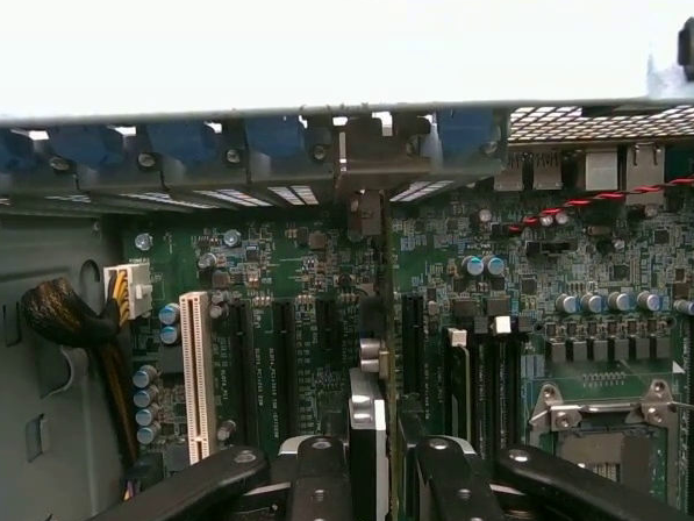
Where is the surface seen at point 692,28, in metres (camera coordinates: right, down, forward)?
(0.052, -0.035, 0.069)

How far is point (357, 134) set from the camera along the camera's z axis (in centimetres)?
10.8

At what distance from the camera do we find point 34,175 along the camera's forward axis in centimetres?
10.7

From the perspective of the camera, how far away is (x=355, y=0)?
6.6 cm

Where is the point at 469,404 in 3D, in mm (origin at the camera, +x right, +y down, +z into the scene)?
(57, 67, 212)

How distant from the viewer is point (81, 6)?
6.5 cm

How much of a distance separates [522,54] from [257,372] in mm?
189

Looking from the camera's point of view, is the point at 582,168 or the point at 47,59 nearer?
the point at 47,59

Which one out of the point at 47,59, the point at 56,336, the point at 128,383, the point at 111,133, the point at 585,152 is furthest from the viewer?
the point at 128,383

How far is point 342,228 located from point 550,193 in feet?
0.330

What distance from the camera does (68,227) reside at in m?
0.185

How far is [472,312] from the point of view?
8.52 inches

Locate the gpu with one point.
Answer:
(370, 440)

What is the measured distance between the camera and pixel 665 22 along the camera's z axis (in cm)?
6.9

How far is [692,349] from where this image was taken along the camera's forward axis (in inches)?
8.87

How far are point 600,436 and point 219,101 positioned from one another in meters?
0.241

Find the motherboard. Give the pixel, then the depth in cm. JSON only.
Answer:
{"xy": [294, 325], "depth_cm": 22.1}

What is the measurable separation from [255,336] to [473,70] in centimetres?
17.8

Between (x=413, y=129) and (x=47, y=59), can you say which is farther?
(x=413, y=129)
